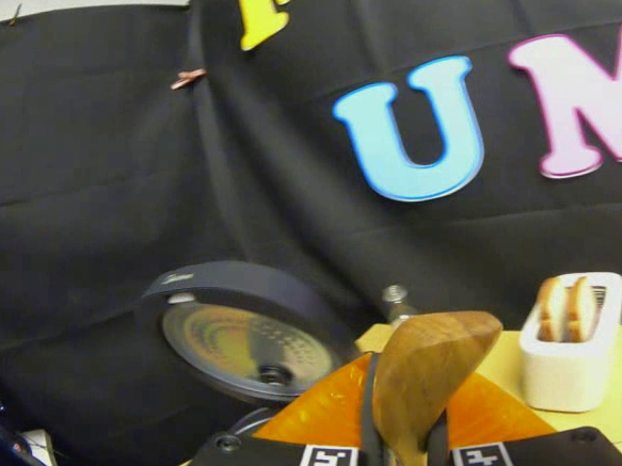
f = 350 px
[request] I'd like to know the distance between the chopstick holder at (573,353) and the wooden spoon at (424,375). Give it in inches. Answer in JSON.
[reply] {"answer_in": 14.2}
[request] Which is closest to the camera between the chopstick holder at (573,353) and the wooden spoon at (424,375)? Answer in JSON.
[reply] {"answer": "wooden spoon"}
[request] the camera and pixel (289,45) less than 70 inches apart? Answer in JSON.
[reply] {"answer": true}
